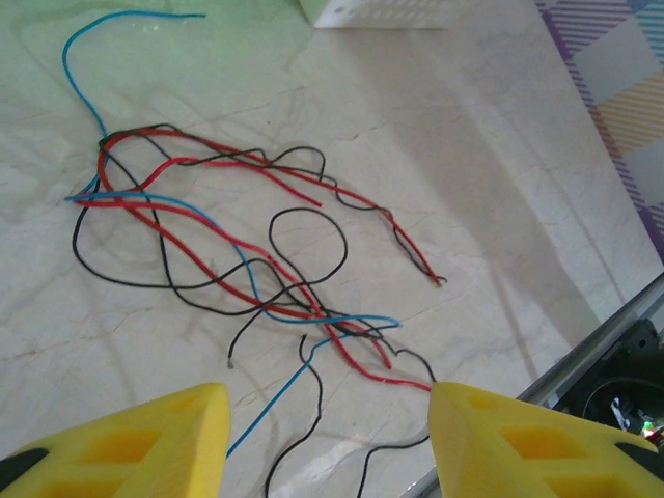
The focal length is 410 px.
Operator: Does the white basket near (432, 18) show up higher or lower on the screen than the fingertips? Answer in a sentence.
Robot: The white basket near (432, 18) is higher in the camera image.
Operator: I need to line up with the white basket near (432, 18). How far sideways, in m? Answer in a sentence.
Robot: For the fingers to line up with the white basket, the hand should shift 0.102 m to the right.
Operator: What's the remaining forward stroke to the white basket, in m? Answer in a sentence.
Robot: The along-axis distance from the fingertips to the white basket works out to 0.380 m.
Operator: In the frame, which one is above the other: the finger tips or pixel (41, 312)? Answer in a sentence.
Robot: Pixel (41, 312) appears above the finger tips in the frame.
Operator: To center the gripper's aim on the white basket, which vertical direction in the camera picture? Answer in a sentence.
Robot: To point right at the white basket, the image-frame shift for the gripper is up.
